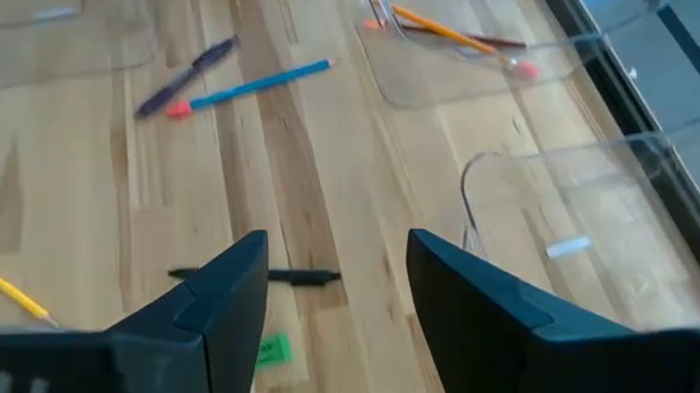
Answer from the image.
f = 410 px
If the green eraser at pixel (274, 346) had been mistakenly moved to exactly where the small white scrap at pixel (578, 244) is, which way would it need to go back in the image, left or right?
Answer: left
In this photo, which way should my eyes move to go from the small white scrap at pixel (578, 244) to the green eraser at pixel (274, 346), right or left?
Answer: left
